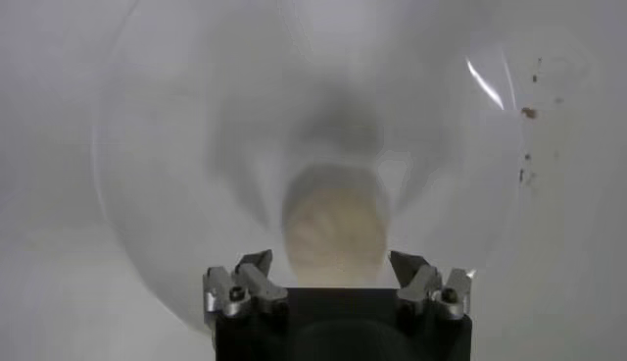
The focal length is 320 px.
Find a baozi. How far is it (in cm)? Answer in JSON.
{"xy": [335, 228], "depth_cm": 25.3}
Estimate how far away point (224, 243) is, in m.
0.246
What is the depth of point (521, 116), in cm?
27.3
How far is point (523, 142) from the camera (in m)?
0.273
